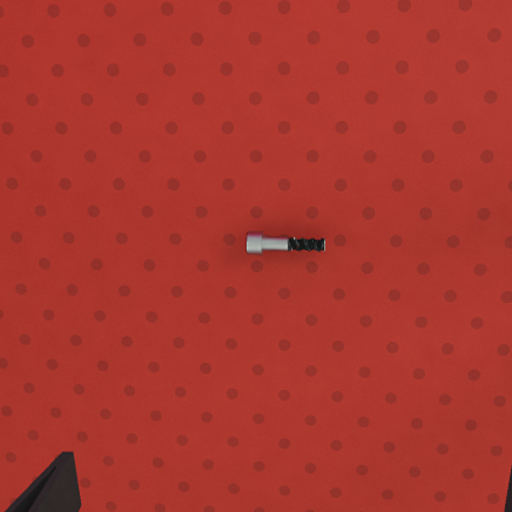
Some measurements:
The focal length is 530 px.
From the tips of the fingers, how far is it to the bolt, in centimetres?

20.2cm

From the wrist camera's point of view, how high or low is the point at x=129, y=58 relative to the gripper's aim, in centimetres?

up: 9.9cm

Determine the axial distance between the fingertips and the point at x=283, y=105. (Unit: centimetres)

22.7cm

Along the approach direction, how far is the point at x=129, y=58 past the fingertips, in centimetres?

23.6cm

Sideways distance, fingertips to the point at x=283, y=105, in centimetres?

left: 0.6cm

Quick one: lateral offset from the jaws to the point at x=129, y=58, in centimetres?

left: 10.2cm

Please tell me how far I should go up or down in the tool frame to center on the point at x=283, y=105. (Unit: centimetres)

up: 7.2cm

